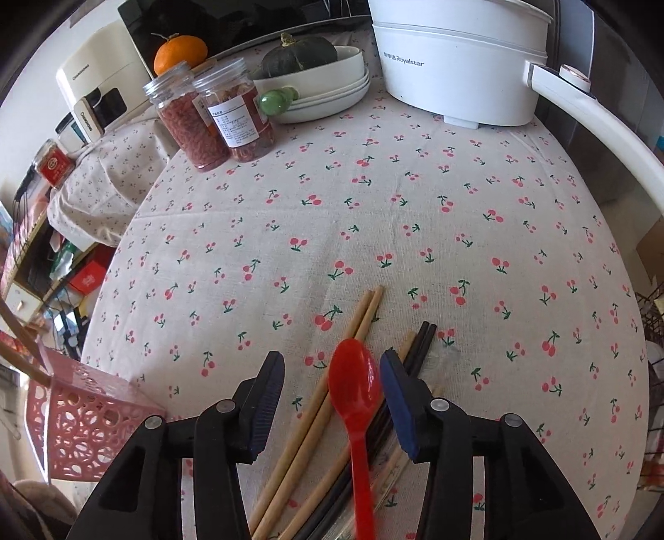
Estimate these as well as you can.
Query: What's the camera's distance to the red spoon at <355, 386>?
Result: Approximately 0.128m
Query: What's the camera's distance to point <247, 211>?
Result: Approximately 0.214m
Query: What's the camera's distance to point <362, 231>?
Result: Approximately 0.180m
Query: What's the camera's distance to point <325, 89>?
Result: Approximately 0.218m
